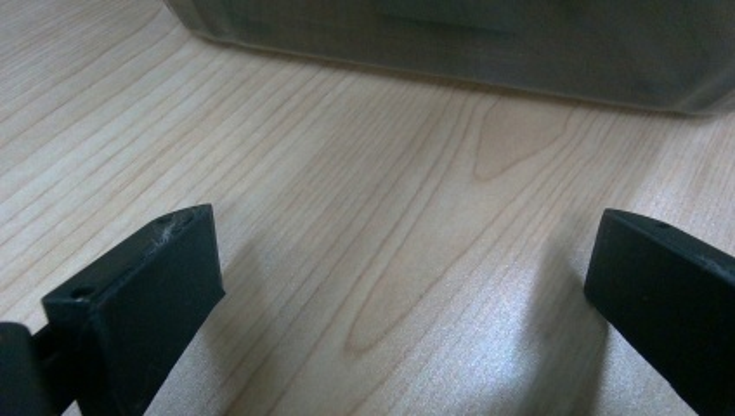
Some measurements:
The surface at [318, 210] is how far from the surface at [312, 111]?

The distance is about 3.5 cm.

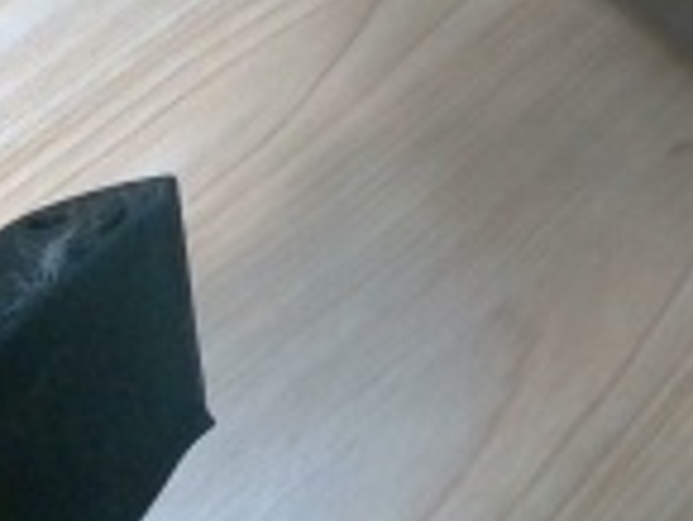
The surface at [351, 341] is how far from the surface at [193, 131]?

The distance is about 4.7 cm.

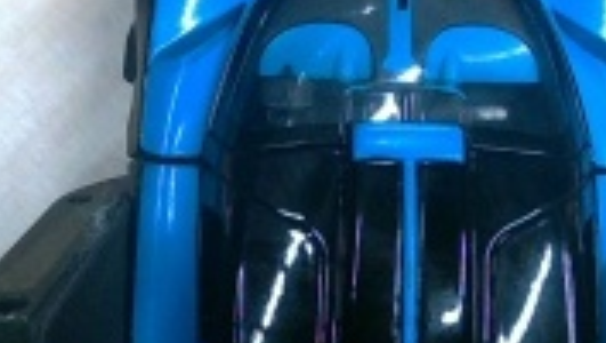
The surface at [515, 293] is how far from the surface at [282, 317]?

The distance is about 2.5 cm.

